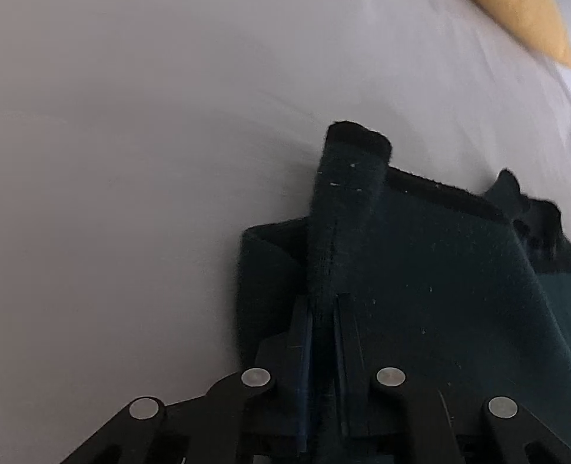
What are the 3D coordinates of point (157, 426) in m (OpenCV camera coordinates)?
(-0.028, 0.041, 0.066)

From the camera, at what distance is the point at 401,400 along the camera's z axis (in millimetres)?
72

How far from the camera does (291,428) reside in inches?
2.79

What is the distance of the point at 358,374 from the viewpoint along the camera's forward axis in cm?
8.4

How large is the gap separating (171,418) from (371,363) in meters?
0.051

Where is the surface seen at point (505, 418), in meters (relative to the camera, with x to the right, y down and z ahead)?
(0.046, 0.042, 0.061)

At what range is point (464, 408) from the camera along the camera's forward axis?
2.78 inches

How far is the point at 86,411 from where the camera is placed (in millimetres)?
90

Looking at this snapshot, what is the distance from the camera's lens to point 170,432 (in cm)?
6.8

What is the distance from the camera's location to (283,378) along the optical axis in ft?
0.279

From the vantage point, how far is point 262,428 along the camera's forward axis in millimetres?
72
